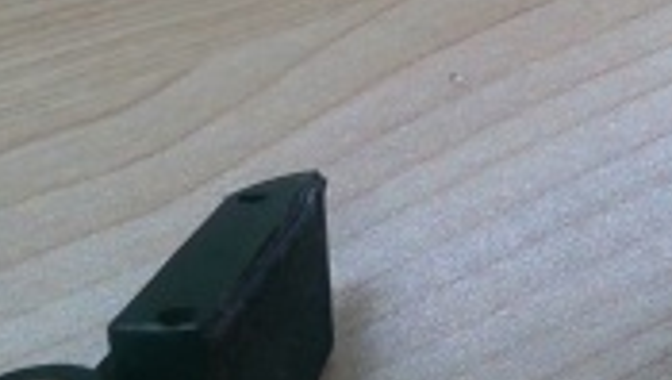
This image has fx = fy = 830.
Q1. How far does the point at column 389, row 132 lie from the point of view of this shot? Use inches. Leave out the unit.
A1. 4.9

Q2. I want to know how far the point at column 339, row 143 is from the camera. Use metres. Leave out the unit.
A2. 0.125

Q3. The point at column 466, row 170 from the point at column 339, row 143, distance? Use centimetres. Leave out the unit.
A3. 1.9

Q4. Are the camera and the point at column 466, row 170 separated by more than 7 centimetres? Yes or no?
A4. yes

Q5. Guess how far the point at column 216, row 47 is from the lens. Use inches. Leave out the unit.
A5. 5.4

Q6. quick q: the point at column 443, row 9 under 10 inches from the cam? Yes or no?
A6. yes

